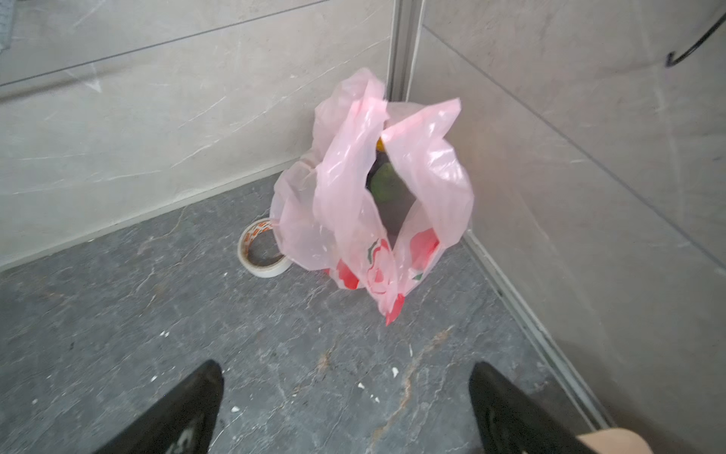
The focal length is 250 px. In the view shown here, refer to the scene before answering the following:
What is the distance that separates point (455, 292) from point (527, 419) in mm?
340

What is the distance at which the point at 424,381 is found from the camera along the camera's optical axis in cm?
32.8

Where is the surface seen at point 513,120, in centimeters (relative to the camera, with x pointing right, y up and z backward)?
(21.3, 12.8, -32.7)

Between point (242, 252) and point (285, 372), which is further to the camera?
point (242, 252)

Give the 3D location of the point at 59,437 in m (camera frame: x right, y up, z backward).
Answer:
(-0.358, -0.245, -0.314)

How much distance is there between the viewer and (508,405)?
0.071 meters

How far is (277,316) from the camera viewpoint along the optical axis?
375 mm

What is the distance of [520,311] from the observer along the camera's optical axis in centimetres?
40.7

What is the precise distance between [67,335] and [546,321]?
0.716m

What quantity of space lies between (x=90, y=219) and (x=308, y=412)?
1.613 feet

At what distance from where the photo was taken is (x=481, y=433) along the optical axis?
8.6cm

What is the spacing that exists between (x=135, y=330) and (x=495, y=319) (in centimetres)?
52.0

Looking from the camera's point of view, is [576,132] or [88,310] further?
[88,310]

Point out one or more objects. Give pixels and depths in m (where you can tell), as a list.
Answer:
- tape roll [261,252]: 0.428 m
- green fruit [383,184]
- pink bag [353,204]: 0.207 m

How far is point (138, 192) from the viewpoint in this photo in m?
0.456

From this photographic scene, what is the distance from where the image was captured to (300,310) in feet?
1.240

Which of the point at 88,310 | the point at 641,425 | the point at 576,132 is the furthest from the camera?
the point at 88,310

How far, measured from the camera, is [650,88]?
0.208 metres
